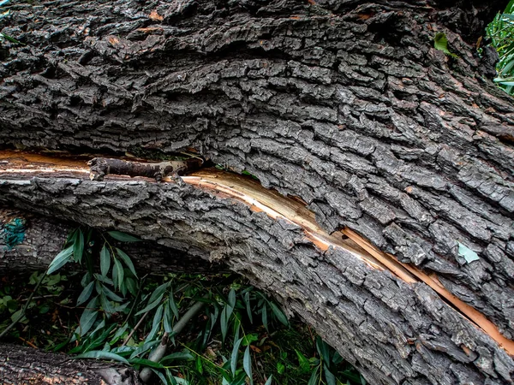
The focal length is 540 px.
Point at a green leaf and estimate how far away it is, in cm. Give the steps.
Position in the image: (101, 356)
Edges: (72, 357), (128, 361)
Size in pixels = √((128 - 72)² + (361 - 357)²) = 56 px
Physical size ≈ 10.5 cm
Depth = focal length × physical size / size in pixels = 540 × 10.5 / 56 = 101.2 cm
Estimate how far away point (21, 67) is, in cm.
100.6
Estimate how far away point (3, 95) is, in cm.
101.5
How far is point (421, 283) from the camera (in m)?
0.707
